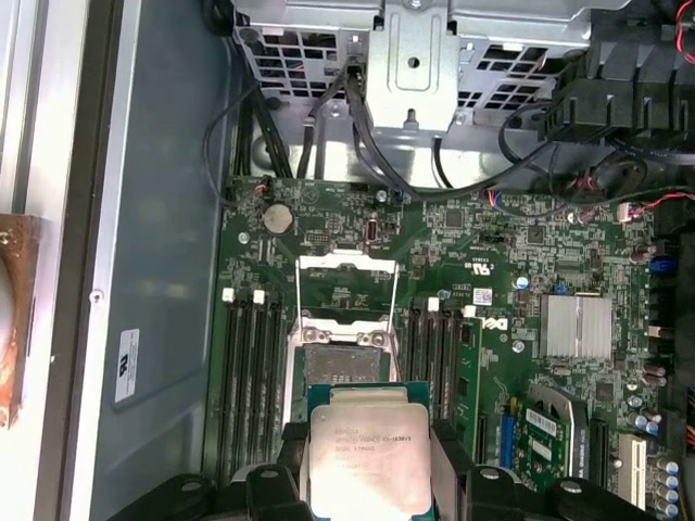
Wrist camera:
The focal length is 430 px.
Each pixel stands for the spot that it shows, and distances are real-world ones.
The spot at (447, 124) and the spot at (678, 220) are 7.2 inches apart.
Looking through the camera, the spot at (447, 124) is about 8.8 inches away.
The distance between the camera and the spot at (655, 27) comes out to 9.0 inches.
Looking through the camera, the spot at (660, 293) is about 11.5 inches away.
